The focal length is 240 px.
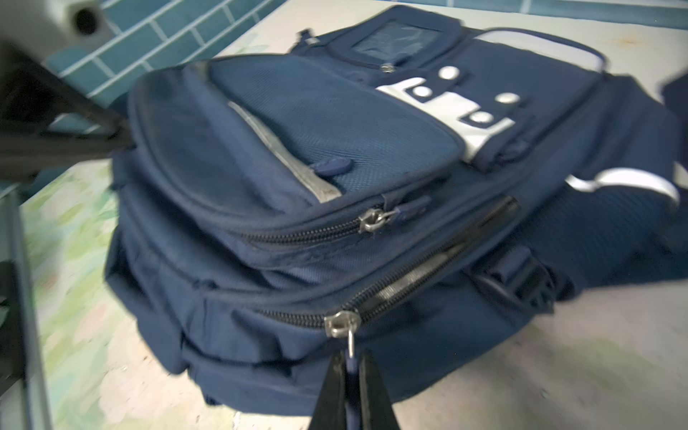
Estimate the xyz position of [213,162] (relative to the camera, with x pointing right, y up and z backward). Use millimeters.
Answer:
(-80, 34, -142)

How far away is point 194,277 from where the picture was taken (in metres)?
0.12

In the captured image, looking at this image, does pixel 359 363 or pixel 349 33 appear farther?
pixel 349 33

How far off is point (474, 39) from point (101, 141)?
35.6 centimetres

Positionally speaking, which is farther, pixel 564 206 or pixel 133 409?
pixel 133 409

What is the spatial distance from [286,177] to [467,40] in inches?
11.08

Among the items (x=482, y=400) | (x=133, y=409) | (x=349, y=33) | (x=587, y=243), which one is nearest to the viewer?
(x=587, y=243)

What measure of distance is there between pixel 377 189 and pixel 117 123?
19.2cm

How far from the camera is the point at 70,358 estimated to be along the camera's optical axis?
255 millimetres

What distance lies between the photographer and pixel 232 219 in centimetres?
11.0

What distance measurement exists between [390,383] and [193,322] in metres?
0.11

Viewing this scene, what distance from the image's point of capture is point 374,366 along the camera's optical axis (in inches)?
3.26

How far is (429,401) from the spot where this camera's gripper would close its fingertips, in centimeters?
11.3

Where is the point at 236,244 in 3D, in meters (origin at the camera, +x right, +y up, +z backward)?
(-0.055, -0.009, -0.116)

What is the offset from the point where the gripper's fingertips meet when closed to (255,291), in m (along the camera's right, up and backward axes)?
(-0.041, 0.022, -0.014)

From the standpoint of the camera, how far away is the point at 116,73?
1.601 ft

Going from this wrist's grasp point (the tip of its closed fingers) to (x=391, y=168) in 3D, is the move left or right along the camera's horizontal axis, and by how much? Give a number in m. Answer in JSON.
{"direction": "right", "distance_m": 0.024}

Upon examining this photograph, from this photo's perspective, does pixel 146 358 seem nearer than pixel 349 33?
Yes

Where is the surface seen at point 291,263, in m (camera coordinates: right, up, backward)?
(-0.026, -0.017, -0.111)

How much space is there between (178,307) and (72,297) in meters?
0.29

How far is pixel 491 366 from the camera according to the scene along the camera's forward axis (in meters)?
0.17

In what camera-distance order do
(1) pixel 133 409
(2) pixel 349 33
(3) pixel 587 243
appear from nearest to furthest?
(3) pixel 587 243 < (1) pixel 133 409 < (2) pixel 349 33

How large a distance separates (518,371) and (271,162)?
204mm

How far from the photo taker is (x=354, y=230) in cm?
11.0

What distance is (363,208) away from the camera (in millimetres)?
110

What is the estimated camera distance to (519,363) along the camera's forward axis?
167 mm

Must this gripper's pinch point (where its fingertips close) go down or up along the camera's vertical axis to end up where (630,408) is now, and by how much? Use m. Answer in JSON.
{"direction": "down", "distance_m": 0.053}
